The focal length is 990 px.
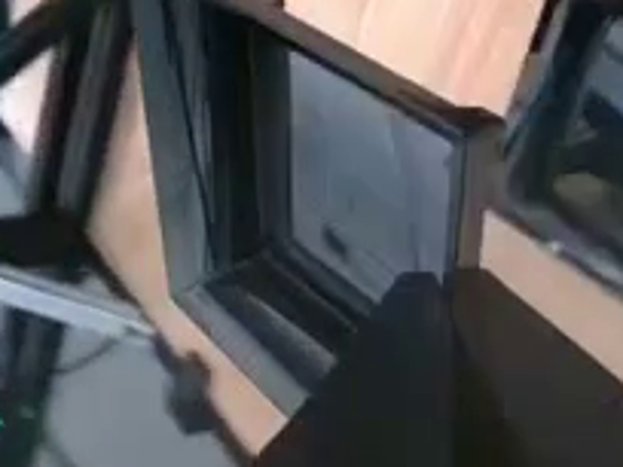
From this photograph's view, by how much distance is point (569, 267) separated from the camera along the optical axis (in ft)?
0.76

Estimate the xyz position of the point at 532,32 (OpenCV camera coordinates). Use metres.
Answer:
(0.055, -0.050, 0.238)

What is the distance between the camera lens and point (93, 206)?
0.76 meters

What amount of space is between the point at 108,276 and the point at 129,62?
16.3 cm

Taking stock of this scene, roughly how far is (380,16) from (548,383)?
214mm

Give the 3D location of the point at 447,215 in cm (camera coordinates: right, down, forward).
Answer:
(1.7, -0.2, 12.5)

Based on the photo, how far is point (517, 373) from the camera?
8.0 cm

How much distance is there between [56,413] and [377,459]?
2.736ft

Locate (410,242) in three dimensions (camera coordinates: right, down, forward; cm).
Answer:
(1.3, 0.1, 13.1)

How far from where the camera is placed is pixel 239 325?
0.15 m

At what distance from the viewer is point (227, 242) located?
154 millimetres

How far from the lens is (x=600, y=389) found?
7.7cm

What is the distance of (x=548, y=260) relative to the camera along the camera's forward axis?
0.25 m

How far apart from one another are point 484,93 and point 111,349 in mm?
561

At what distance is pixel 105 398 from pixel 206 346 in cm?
16.4

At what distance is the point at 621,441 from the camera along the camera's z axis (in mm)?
68

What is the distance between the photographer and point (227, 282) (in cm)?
15.6

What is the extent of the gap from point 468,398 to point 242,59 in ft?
0.24
